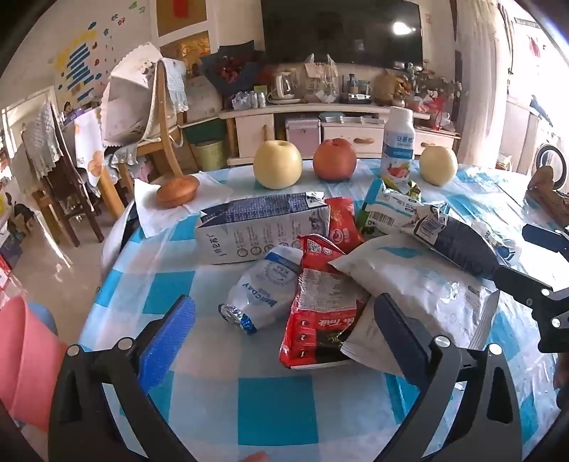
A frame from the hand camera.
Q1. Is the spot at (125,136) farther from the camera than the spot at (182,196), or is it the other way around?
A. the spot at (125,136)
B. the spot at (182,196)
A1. A

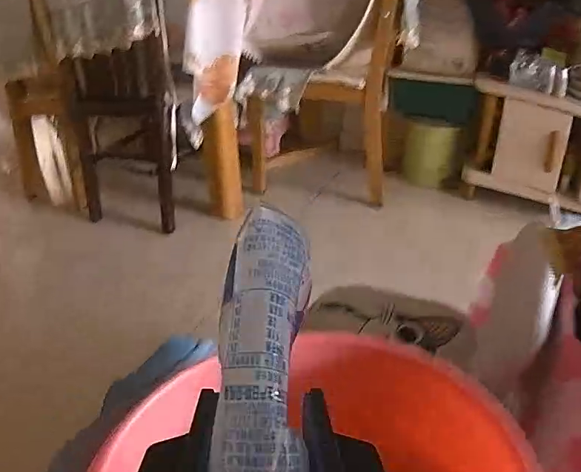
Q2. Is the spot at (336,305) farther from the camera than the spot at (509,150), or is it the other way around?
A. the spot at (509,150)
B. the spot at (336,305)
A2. A

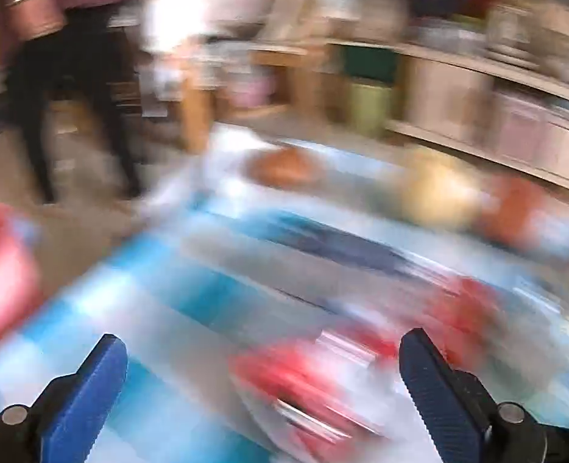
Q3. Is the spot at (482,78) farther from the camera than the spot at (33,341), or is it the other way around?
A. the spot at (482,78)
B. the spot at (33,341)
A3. A

